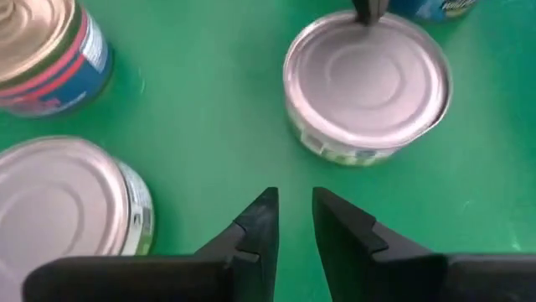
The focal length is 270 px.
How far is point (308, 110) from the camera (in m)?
0.13
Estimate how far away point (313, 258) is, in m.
0.14
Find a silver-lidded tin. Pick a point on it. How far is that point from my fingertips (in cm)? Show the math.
Where the fingertips would meet: at (299, 198), depth ≈ 10.9 cm
Silver-lidded tin: at (364, 80), depth ≈ 13.7 cm
Ahead = object depth - fingertip depth = 13.7 - 10.9 = 2.8 cm
Right of the fingertips ≈ 3.5 cm
Down from the fingertips ≈ -5.5 cm
Straight-line distance = √(ahead² + right² + down²) = √(2.8² + 3.5² + (-5.5)²) = 7.1 cm
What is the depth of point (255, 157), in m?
0.16
